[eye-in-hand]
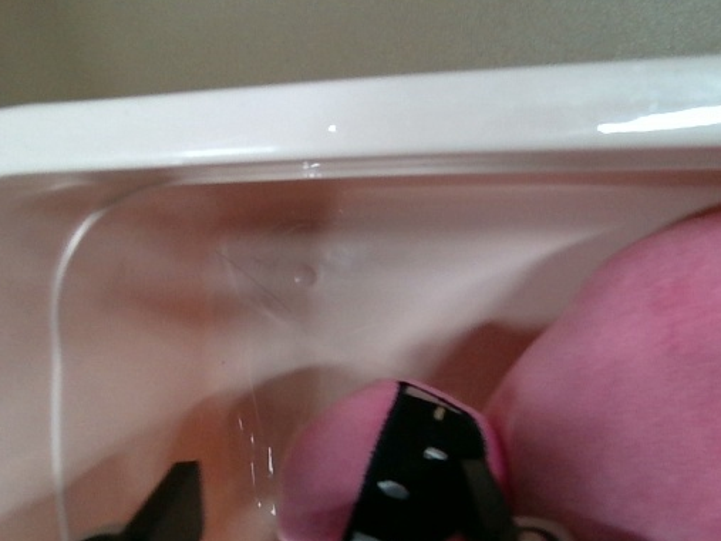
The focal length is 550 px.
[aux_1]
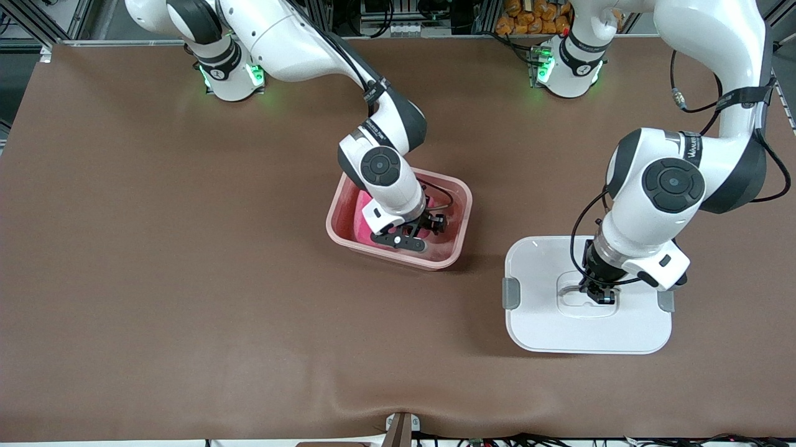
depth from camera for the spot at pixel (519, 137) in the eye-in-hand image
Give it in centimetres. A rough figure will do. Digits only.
8
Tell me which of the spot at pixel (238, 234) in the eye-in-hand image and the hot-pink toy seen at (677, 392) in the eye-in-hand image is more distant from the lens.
spot at pixel (238, 234) in the eye-in-hand image
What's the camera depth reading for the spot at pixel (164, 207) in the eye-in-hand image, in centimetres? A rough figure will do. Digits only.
21
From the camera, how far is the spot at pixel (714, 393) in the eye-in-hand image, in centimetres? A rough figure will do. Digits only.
12
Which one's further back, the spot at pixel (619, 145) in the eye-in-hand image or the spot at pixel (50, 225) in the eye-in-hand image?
spot at pixel (50, 225) in the eye-in-hand image
